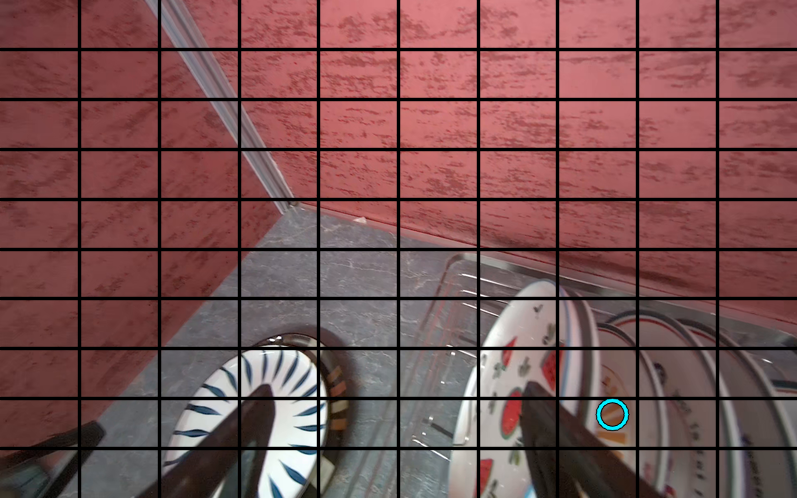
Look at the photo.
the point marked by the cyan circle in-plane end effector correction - Right by 0.160 m, down by 0.108 m.
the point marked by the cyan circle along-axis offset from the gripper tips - 0.064 m.
